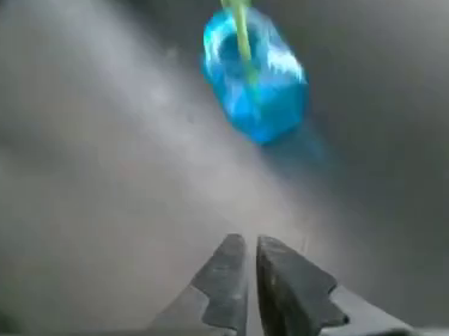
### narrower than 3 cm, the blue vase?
No.

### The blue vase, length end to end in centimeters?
12 cm.

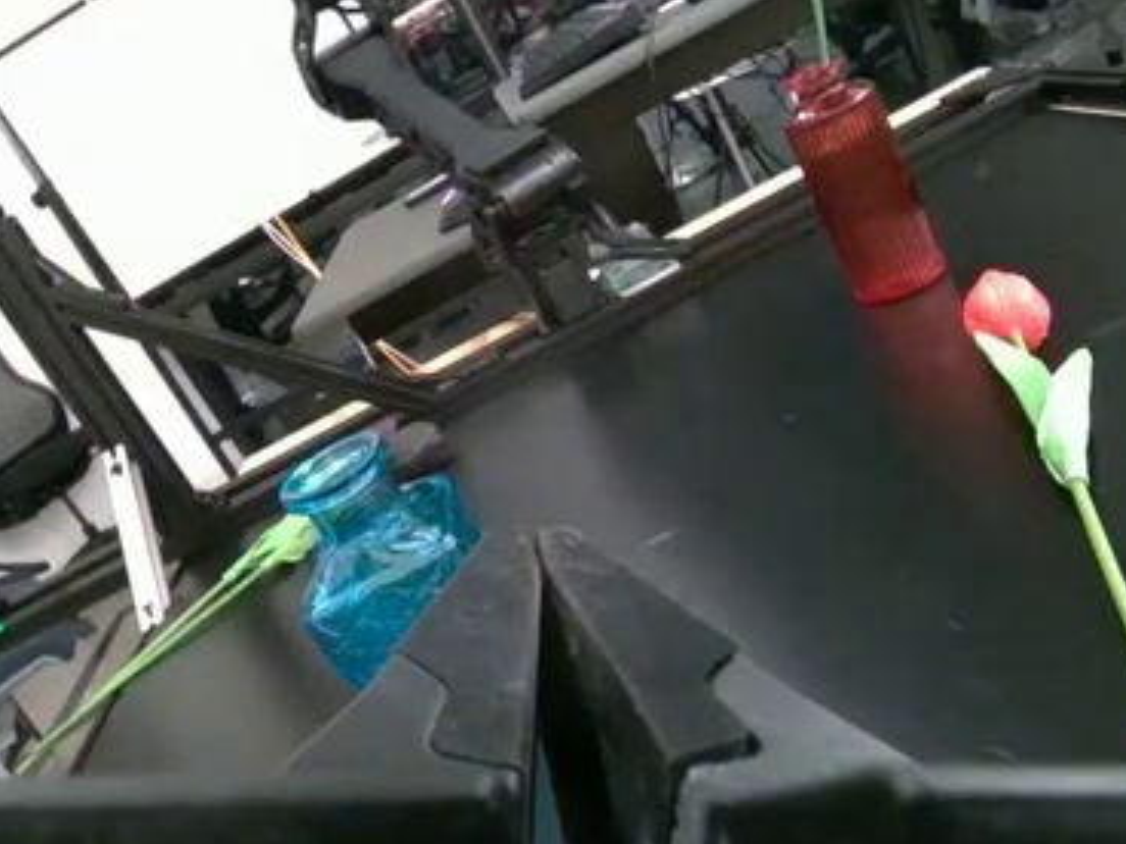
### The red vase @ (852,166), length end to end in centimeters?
14 cm.

